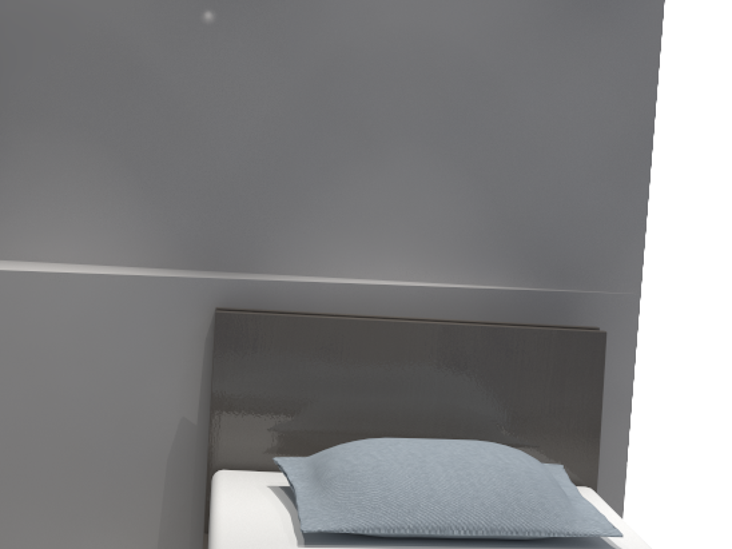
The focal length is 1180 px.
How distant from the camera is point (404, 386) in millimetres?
3135

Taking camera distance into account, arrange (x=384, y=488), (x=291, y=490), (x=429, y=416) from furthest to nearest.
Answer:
(x=429, y=416), (x=291, y=490), (x=384, y=488)

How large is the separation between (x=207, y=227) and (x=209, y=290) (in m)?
0.21

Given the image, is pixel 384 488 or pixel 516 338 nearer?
pixel 384 488

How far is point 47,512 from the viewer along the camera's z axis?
3.11m

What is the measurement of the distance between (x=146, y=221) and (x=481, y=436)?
107 centimetres

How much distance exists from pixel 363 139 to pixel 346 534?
113cm

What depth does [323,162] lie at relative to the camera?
3.26 m

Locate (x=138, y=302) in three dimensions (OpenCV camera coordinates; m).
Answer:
(-0.60, 0.07, 3.09)

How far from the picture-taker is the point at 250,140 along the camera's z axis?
127 inches

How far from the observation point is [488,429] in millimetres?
3172

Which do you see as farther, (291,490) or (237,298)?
(237,298)

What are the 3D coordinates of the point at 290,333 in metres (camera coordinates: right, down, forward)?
(-0.20, 0.15, 3.09)

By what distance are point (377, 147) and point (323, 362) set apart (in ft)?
2.04

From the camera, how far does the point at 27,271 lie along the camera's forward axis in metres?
3.01

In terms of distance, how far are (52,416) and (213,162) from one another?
2.64ft

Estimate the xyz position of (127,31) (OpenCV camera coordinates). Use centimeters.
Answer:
(-65, -66, 316)

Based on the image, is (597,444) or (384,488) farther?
(597,444)

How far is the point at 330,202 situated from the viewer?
3.28m

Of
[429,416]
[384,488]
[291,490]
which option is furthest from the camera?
[429,416]

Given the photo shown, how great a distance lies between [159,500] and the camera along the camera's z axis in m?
3.17

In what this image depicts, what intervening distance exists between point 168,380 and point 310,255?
52 cm

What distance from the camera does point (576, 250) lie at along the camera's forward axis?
3379mm
